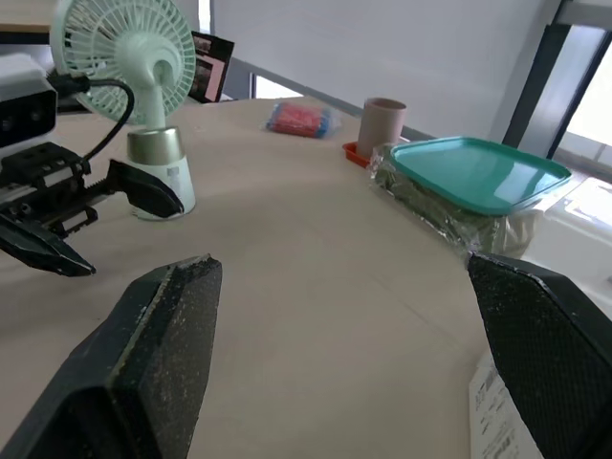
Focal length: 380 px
Q: What's the z-distance of the spot at pixel [189, 381] from the camera, in centimetres?
A: 7.3
Q: Could you work out the distance between the spot at pixel [93, 42] and the spot at pixel [162, 135], in centimetres?
A: 10.1
Q: How far off is the spot at pixel [519, 75] from whoever took this picture, in centimetres?
A: 70.5
Q: Range to the spot at pixel [474, 143], in centimetres?
A: 58.7
Q: the camera and the spot at pixel [158, 184] less than 21 cm apart? Write 1 for yes and 0 for no.
A: 0
Q: How far from the spot at pixel [158, 184] is the spot at pixel [519, 75], in centimetres?
A: 70.7
Q: What is the distance between the camera and the spot at pixel [162, 135], in centimetres?
A: 40.1
Q: How far off is the spot at pixel [93, 42] from whoever took this picture, in centimetres?
A: 34.5
